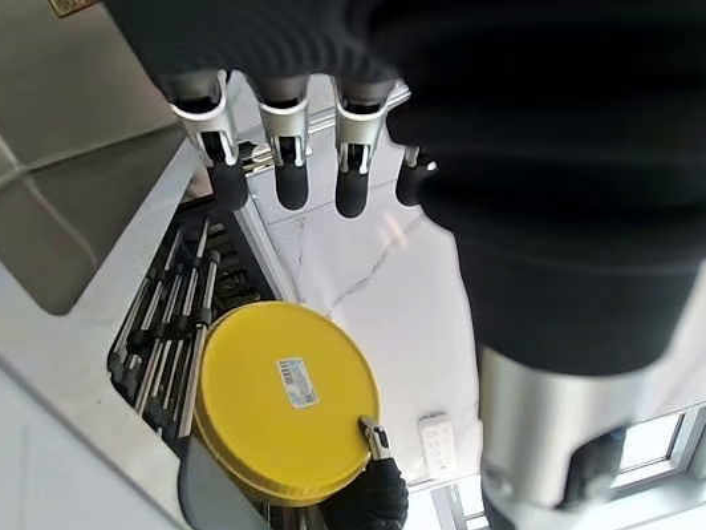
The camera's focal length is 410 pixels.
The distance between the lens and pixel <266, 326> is 40 cm.
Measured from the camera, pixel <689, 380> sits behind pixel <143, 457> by 76 cm.
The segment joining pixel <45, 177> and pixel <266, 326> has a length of 25 cm.
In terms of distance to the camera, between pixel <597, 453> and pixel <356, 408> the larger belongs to pixel <356, 408>.
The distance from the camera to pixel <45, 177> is 39 cm.
